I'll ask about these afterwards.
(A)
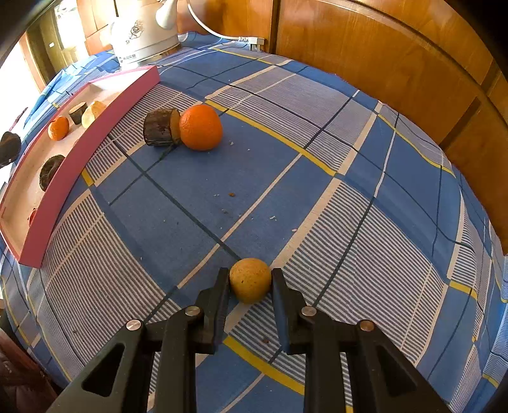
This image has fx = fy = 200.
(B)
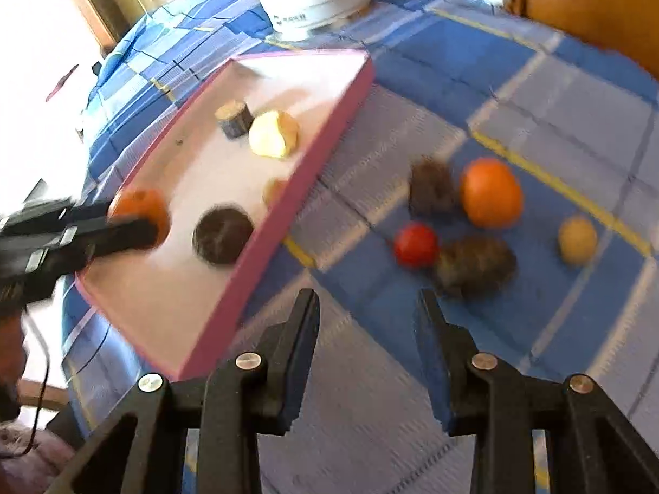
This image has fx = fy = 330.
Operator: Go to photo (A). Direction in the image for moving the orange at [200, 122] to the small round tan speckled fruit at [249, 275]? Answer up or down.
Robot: down
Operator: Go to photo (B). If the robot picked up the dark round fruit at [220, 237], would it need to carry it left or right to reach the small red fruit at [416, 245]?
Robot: right
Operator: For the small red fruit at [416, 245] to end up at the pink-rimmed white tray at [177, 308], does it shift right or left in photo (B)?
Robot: left
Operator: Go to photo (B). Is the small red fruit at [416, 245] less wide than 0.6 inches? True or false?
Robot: false
